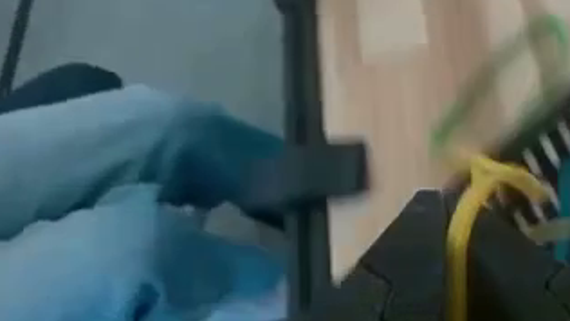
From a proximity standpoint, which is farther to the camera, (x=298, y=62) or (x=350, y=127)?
(x=298, y=62)

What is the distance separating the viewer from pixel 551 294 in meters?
0.06

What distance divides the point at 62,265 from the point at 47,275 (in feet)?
0.05

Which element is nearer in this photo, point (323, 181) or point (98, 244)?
point (323, 181)

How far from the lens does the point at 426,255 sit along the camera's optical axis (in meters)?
0.08

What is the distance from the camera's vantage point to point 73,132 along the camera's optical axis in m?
0.74

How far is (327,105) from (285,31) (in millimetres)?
55

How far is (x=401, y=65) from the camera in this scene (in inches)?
10.28

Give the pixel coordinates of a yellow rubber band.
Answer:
(451,298)

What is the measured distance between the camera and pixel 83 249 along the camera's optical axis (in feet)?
2.07

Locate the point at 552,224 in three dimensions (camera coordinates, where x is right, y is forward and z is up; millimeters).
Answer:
(83, 173, -20)

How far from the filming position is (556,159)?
6.84 inches

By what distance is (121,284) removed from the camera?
61.5cm

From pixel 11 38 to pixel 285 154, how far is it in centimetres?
202.3

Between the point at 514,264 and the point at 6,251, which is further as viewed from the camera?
the point at 6,251

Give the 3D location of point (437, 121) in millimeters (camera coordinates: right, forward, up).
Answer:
(65, 242, 16)

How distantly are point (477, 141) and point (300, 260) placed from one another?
0.292ft

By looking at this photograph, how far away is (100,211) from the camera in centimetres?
66.3
